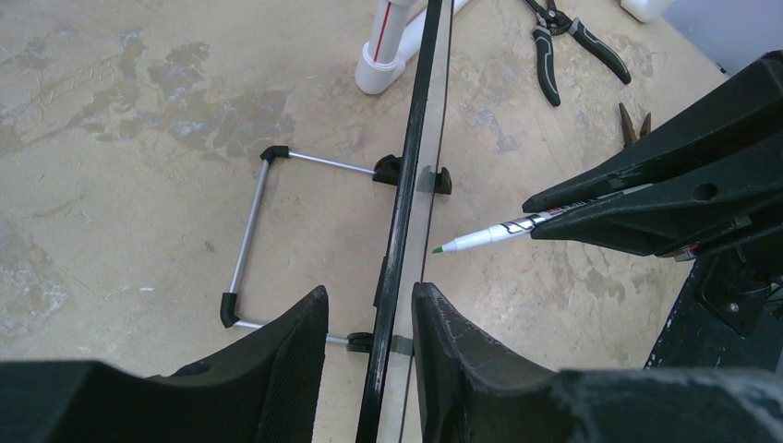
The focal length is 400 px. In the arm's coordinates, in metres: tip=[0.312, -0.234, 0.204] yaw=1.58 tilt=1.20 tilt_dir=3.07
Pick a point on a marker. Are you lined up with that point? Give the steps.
Marker: at (514, 228)
Spot straight below the gripper: (376, 289)
Error right in the picture ≈ 0.087 m
Error up in the picture ≈ 0.047 m
Picture right, in the arm's axes = (cos(yaw), sin(yaw)) = (cos(1.58), sin(1.58)) = (-0.009, 1.000)
Picture up, in the arm's axes = (-sin(yaw), cos(yaw)) = (-1.000, -0.009)
Move = error right * picture right + error up * picture up = 0.087 * (-0.009, 1.000) + 0.047 * (-1.000, -0.009) = (-0.048, 0.087) m
Goal = tip + move = (0.312, -0.234) + (-0.048, 0.087) = (0.264, -0.147) m
Length of the move = sqrt((-0.048)^2 + 0.087^2) = 0.099 m
Lined up (within 0.02 m)? 0.099 >= 0.02, so no
